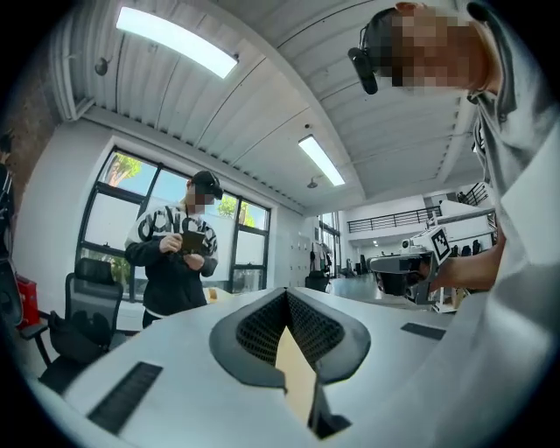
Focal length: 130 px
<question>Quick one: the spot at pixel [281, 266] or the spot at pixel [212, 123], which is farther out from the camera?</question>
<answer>the spot at pixel [281, 266]</answer>
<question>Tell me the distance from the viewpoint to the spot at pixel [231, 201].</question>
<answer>about 2.74 meters</answer>
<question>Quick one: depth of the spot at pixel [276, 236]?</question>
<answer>about 3.18 meters</answer>
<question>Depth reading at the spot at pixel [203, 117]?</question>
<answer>about 1.33 meters</answer>
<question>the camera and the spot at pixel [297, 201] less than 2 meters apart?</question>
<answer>no</answer>
